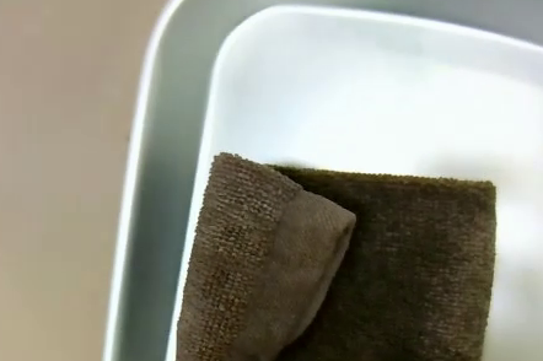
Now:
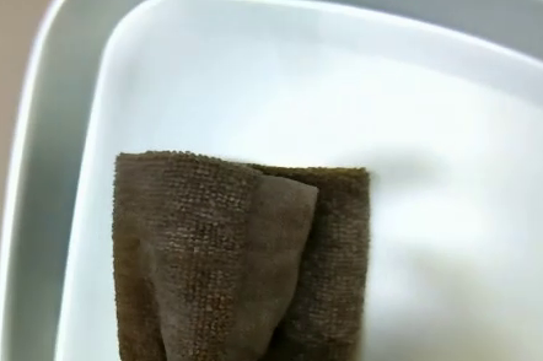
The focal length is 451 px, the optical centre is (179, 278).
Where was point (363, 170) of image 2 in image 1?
[489, 183]
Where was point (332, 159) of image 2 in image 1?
[460, 172]
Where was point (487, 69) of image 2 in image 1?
out of view
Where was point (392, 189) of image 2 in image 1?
[517, 203]
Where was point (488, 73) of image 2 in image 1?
out of view
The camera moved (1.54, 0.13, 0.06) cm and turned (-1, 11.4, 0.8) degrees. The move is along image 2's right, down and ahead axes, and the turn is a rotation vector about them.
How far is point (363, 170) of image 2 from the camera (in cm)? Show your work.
Match in image 1: (489, 183)
Lens distortion: too large to triangulate
Estimated depth ≈ 13.8 cm
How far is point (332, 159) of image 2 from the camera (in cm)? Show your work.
Match in image 1: (460, 172)
Lens distortion: too large to triangulate
Estimated depth ≈ 14.3 cm
